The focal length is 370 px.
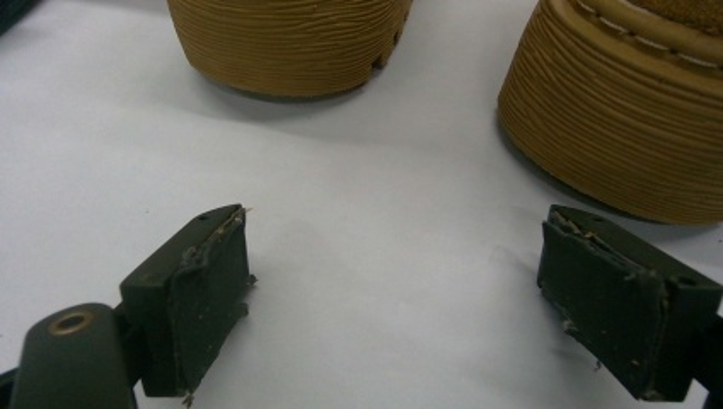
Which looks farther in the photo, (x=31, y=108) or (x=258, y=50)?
(x=31, y=108)

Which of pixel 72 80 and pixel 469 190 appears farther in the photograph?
pixel 72 80

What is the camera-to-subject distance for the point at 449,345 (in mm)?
95

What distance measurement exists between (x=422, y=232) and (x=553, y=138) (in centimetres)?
4.8

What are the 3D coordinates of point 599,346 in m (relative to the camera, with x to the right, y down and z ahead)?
(0.046, 0.027, 0.070)

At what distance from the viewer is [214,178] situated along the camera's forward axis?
0.405 ft

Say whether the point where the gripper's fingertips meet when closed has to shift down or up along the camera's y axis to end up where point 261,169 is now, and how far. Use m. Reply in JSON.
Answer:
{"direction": "up", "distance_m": 0.018}

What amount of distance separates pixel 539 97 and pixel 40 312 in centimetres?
15.2

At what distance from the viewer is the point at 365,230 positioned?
0.113m

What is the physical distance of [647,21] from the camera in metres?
0.083

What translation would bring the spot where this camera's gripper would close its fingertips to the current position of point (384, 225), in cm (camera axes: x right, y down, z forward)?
(-0.2, 0.0, 0.2)

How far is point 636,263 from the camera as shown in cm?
6.3

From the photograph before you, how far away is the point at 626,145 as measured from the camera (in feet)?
0.315

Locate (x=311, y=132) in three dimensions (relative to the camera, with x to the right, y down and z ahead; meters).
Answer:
(-0.018, -0.026, 0.135)

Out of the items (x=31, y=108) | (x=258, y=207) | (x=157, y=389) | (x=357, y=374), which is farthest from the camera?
(x=31, y=108)

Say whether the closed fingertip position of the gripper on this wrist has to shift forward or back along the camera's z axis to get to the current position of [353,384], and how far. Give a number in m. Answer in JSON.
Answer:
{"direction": "back", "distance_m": 0.023}

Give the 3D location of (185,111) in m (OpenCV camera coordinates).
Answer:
(-0.067, -0.035, 0.140)

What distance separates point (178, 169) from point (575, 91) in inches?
4.86

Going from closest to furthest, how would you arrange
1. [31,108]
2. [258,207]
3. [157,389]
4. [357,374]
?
1. [157,389]
2. [357,374]
3. [258,207]
4. [31,108]

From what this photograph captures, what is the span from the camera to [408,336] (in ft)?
0.315

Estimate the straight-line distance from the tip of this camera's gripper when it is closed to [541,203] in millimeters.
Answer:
50

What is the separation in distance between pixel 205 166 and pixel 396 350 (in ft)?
0.282

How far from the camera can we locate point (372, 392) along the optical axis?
8.9 centimetres

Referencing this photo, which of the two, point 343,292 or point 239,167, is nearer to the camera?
point 343,292

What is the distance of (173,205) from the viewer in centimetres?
11.7

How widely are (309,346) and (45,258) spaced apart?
82 mm
